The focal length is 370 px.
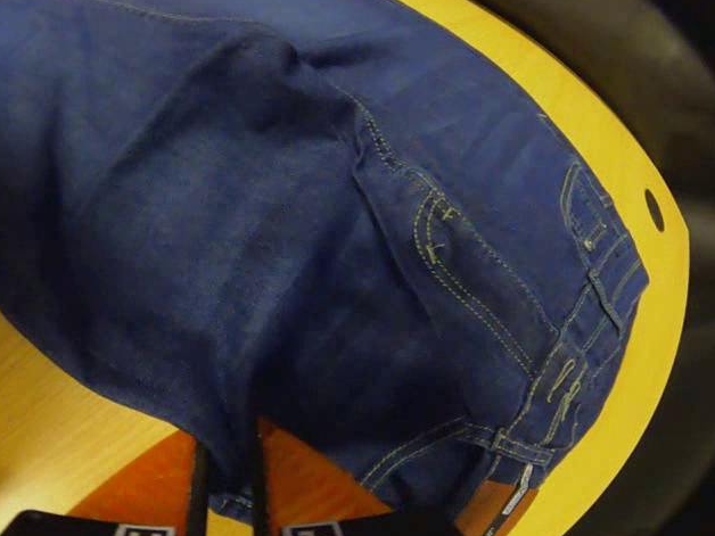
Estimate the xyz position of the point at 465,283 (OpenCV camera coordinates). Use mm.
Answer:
(52, 8, 167)

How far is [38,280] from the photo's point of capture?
4.13 inches

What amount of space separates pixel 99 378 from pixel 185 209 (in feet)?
0.276

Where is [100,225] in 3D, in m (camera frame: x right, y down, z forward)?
(-0.099, -0.020, 0.116)

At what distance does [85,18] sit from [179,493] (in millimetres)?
282

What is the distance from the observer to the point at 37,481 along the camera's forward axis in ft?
0.311

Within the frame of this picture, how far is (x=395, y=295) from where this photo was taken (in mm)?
157

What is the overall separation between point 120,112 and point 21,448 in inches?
7.69

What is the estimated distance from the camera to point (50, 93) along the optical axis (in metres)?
0.115

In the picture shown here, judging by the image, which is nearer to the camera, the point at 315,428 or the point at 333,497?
the point at 333,497

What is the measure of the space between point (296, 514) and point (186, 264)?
0.105 m

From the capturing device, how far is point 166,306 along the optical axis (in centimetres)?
12.2

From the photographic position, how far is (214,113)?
0.456 ft

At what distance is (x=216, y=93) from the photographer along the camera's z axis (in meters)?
0.139

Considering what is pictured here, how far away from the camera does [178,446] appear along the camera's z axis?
0.315 ft

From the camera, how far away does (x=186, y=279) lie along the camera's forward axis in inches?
4.92

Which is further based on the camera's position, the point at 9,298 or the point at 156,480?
the point at 9,298

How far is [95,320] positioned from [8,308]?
1.76 inches

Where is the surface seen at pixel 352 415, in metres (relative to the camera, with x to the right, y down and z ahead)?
(0.002, 0.068, 0.140)

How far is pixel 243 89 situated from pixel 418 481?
0.719ft

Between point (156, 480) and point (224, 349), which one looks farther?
point (224, 349)
